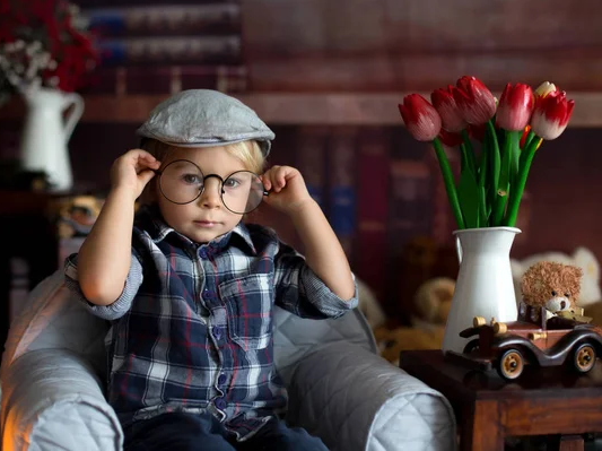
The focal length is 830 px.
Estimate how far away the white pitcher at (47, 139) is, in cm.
251.4
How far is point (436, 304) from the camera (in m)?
2.570
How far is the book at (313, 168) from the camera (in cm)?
273.6
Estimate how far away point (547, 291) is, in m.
1.454
